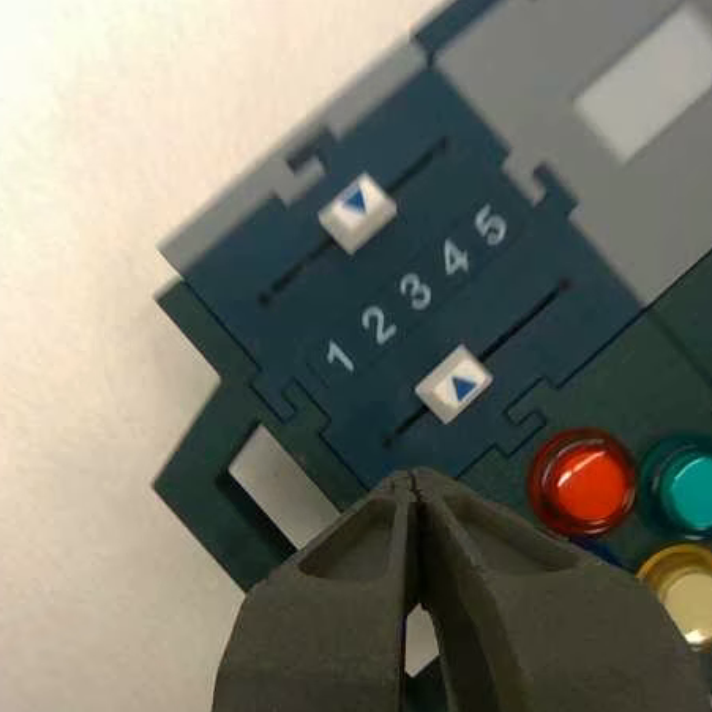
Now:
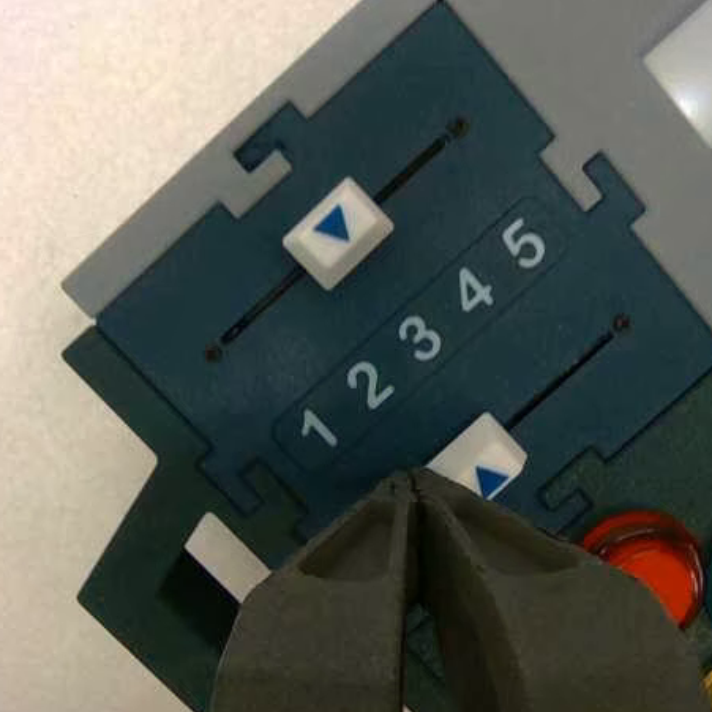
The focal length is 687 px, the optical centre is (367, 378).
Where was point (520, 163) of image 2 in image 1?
[487, 169]
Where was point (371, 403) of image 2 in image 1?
[379, 339]
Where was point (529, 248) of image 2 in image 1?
[494, 229]
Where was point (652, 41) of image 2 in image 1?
[580, 89]
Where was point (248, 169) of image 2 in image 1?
[294, 170]
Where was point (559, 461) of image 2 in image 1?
[520, 388]
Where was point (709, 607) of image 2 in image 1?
[640, 504]
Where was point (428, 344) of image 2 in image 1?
[422, 296]
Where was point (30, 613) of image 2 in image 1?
[87, 561]
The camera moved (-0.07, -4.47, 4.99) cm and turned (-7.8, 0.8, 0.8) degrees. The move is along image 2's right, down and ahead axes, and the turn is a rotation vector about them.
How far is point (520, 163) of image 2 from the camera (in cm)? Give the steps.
Same point in image 1: (487, 169)
Lens distortion: small
With the camera's turn undone = (487, 169) rotated by (7.8, -0.8, -0.8) degrees = (479, 61)
Disparity in y = 61 − 163 = -102 px
Pixels from centre = 61 − 378 = -317 px
Depth = (focal length × move down − pixels from centre × move ahead) / disparity = (687 × (-4.47) − (-317) × 4.99) / (-102) = (-3070.89 − (-1581.83)) / (-102) = -1489.06 / (-102) = 14.6 cm
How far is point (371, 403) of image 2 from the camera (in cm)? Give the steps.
Same point in image 1: (379, 339)
Lens distortion: small
With the camera's turn undone = (379, 339) rotated by (7.8, -0.8, -0.8) degrees = (368, 244)
Disparity in y = 244 − 403 = -159 px
Pixels from centre = 244 − 378 = -134 px
Depth = (focal length × move down − pixels from centre × move ahead) / disparity = (687 × (-4.47) − (-134) × 4.99) / (-159) = (-3070.89 − (-668.66)) / (-159) = -2402.23 / (-159) = 15.1 cm
